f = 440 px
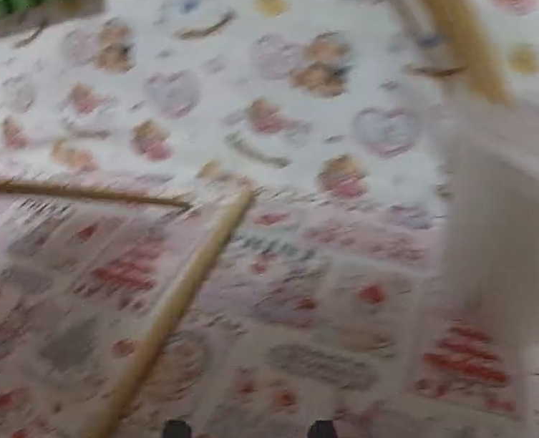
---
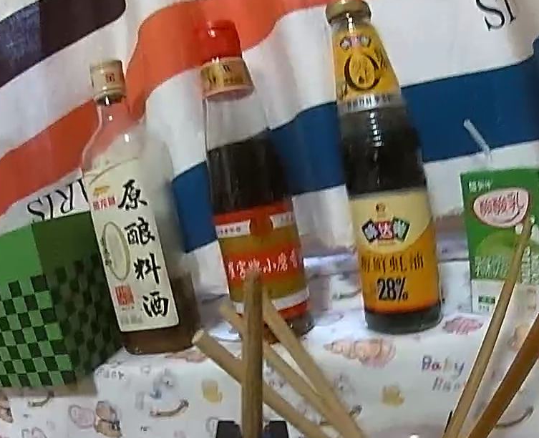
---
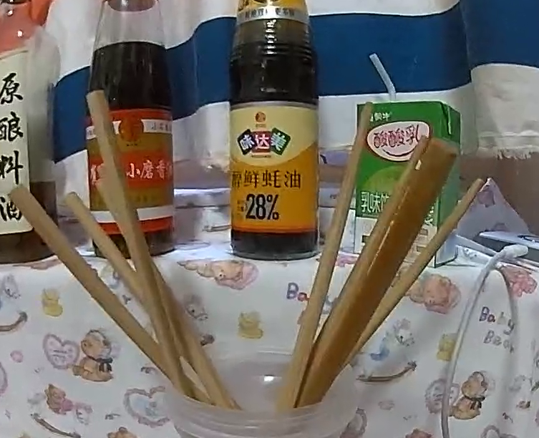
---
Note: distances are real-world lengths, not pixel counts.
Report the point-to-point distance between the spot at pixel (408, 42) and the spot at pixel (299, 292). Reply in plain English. Roughly 0.210 m in a straight line.
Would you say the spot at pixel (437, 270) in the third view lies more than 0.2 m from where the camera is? yes
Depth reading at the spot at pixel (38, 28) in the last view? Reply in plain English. Estimated at 0.289 m.
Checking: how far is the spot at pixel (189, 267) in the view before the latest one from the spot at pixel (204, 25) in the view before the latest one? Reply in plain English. Around 0.204 m.
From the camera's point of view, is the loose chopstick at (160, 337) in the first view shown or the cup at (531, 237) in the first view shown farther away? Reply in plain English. The farther one is the loose chopstick.
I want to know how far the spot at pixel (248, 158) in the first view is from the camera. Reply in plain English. I'd say 0.280 m.
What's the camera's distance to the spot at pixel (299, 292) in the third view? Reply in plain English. I'd say 0.256 m.
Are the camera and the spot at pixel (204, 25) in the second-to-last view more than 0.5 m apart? no
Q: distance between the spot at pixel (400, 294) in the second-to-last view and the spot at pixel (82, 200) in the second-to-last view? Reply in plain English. Best guess: 0.334 m.
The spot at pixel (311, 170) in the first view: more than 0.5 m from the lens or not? no
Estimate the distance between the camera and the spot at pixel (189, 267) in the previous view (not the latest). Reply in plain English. It's 0.370 m away.
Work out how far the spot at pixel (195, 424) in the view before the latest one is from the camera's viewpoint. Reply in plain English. Somewhere near 0.308 m.
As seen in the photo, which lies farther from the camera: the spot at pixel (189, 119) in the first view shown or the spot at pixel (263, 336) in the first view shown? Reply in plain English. Probably the spot at pixel (189, 119) in the first view shown.
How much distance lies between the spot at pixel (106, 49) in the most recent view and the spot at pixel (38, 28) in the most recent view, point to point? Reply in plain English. About 0.073 m apart.
